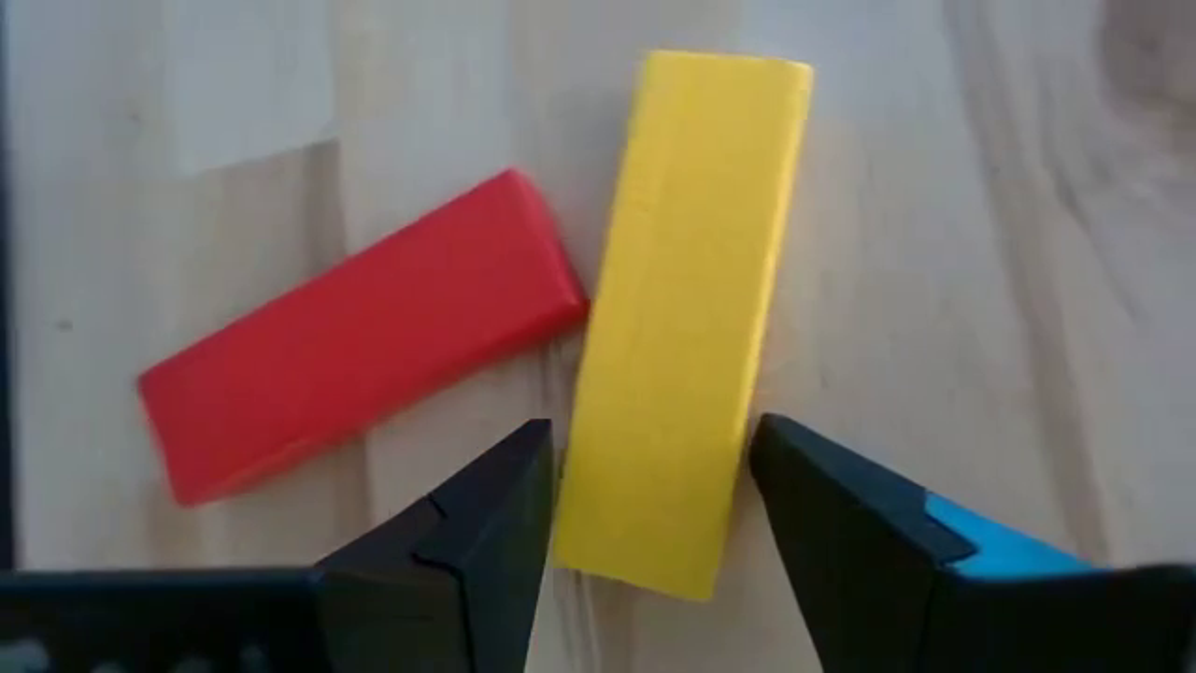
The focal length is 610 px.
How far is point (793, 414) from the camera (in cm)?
11.1
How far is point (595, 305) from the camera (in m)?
0.104
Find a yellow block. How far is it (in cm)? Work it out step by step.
Pixel: (677, 318)
Edges: (629, 583), (728, 55)
Size in pixels = √((728 − 629)² + (583 − 55)²) = 537 px
Physical size ≈ 9.0 cm
Depth = focal length × physical size ÷ size in pixels = 610 × 9.0 ÷ 537 = 10.2 cm
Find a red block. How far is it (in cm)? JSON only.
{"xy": [357, 361], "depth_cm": 11.4}
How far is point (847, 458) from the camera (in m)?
0.086
